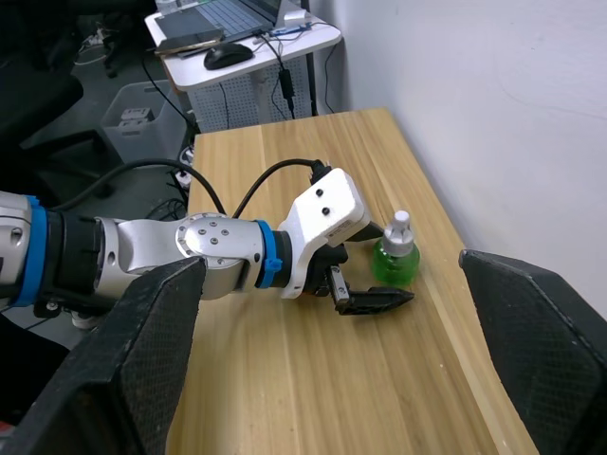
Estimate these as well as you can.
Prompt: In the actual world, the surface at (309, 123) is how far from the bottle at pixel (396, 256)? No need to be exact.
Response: 31 cm

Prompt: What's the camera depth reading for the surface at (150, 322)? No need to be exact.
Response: 7 cm

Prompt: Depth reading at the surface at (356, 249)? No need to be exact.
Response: 38 cm

